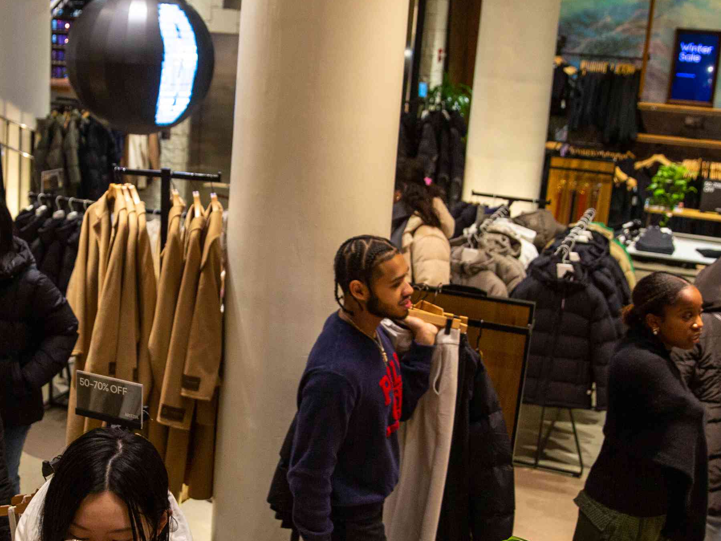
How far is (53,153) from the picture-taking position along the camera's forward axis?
9.80 metres

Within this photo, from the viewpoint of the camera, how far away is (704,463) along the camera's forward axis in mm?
3536

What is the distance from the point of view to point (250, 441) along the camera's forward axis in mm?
4001

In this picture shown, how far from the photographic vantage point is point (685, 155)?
1271 cm

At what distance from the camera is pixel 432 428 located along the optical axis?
3418 millimetres

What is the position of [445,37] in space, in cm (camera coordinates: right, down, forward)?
(92, -257, 1213)

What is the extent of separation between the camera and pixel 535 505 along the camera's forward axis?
570 cm

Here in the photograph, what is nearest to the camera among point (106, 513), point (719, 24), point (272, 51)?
point (106, 513)

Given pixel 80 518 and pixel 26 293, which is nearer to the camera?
pixel 80 518

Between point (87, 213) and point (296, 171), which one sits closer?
point (296, 171)

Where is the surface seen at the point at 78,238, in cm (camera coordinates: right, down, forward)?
(-147, -17, 546)

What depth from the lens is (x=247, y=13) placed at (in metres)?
3.88

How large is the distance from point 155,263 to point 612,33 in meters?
9.79

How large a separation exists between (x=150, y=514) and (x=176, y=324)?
2486 millimetres

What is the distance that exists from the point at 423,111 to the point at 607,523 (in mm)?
8240

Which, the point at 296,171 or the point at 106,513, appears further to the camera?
the point at 296,171

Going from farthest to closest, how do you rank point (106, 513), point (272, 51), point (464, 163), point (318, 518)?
1. point (464, 163)
2. point (272, 51)
3. point (318, 518)
4. point (106, 513)

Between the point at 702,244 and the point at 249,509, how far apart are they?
194 inches

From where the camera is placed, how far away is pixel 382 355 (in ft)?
10.3

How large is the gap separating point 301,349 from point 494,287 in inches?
76.2

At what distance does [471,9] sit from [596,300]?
7274mm

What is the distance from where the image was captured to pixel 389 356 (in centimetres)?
323

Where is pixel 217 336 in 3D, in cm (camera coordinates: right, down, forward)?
(-55, 25, 405)
